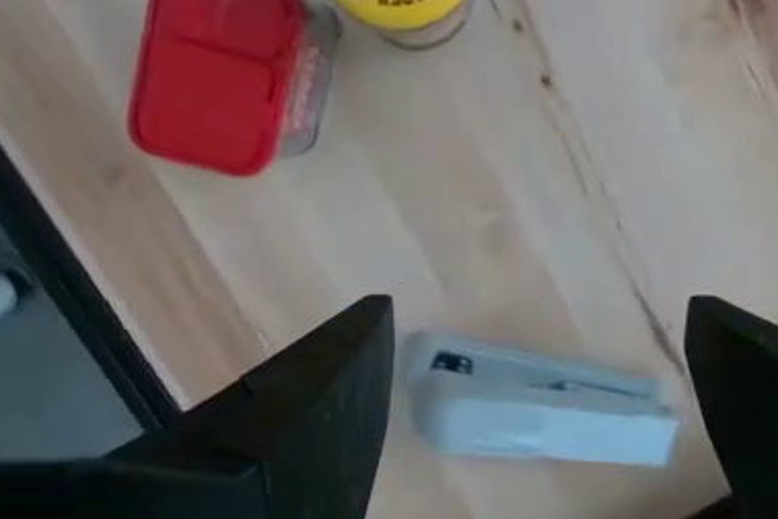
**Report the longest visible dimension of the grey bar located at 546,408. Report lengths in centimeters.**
12.2

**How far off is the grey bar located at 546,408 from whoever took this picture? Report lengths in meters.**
0.282

